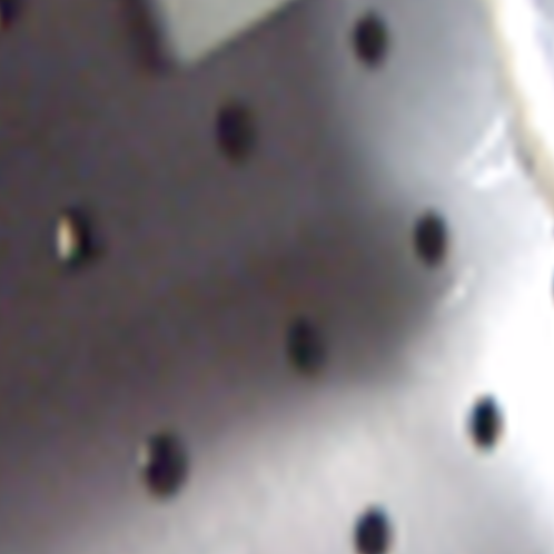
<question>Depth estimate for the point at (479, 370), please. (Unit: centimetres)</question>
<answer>16.1cm, roughly.</answer>
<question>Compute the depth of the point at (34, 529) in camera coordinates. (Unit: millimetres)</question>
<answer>The camera is 125mm from the point at (34, 529).</answer>
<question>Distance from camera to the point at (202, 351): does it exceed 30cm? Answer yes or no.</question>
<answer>No</answer>
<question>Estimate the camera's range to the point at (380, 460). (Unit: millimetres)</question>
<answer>151mm, roughly.</answer>
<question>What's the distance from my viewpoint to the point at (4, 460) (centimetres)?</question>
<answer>Close to 12.3cm.</answer>
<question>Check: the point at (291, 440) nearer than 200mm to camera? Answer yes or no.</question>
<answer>Yes</answer>
